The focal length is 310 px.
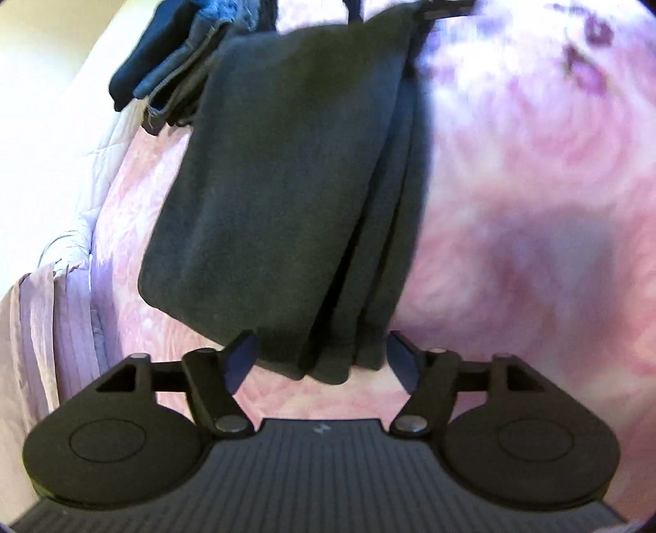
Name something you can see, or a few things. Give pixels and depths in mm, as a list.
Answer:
- dark grey folded garment (283, 184): 181 mm
- pink floral bedspread (532, 197): 124 mm

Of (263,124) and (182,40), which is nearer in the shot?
(263,124)

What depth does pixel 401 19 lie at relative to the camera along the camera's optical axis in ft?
0.489

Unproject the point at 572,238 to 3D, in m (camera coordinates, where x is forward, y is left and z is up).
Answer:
(0.110, -0.112, 0.017)

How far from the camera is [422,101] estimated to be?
16.7cm

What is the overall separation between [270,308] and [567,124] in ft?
0.639

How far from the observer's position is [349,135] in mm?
160

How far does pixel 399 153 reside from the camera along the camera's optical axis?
160 mm

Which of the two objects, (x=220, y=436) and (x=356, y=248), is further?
(x=356, y=248)

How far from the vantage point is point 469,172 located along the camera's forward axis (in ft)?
0.478

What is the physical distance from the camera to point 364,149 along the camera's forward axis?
6.06 inches

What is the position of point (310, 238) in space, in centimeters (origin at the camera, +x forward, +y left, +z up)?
(16.2, 1.1, 1.9)

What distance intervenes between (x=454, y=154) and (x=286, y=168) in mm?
102

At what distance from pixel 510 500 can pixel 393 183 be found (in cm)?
15.1

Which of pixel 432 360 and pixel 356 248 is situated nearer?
pixel 432 360

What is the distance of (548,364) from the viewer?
11.0 cm

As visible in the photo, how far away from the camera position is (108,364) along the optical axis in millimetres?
433
